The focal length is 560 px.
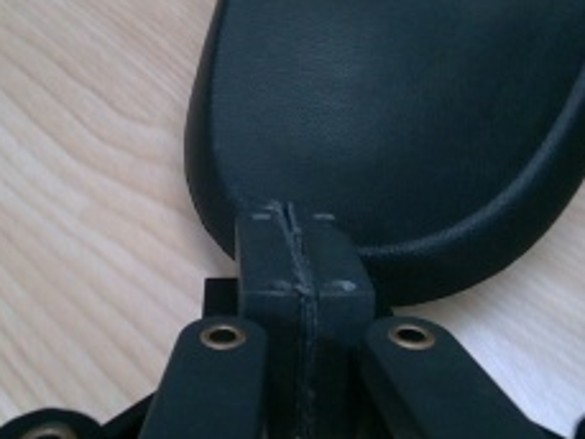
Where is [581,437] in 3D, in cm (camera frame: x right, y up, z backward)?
(3.0, -2.3, -6.0)

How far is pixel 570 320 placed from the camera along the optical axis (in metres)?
0.12

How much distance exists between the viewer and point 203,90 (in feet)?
0.40

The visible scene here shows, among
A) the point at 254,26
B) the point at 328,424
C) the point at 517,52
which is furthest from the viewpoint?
the point at 254,26

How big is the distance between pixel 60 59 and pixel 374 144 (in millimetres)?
120

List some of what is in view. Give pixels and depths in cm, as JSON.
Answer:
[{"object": "black slipper", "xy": [425, 80], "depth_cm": 10.8}]

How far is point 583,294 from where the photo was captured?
0.12 meters

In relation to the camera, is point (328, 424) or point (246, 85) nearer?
point (328, 424)

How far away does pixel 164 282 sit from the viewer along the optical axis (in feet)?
0.44

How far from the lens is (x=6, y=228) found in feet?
0.48

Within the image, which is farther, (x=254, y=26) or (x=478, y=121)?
(x=254, y=26)

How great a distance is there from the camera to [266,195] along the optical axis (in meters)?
0.10

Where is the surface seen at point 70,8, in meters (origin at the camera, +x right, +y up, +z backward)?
(-0.076, 0.072, -0.183)

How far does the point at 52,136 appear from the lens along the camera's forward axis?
159 mm

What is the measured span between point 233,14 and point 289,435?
9.3cm

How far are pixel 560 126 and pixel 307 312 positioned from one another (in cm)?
5.4

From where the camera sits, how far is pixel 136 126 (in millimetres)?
157
